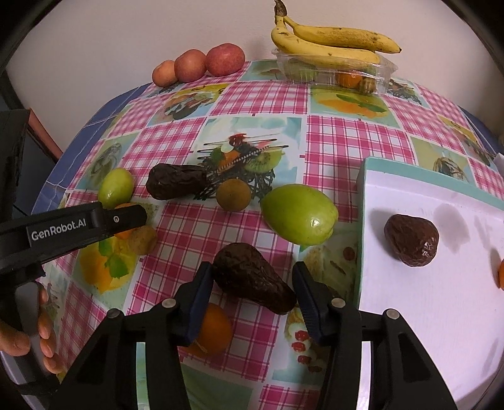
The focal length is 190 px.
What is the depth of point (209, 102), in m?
0.247
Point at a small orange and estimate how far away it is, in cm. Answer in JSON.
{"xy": [214, 338], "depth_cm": 9.1}
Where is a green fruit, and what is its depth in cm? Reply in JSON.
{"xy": [296, 211], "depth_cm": 11.2}
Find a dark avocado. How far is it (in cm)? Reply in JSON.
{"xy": [242, 272], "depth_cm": 10.3}
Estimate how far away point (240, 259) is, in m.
0.106
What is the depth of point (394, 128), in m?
0.163
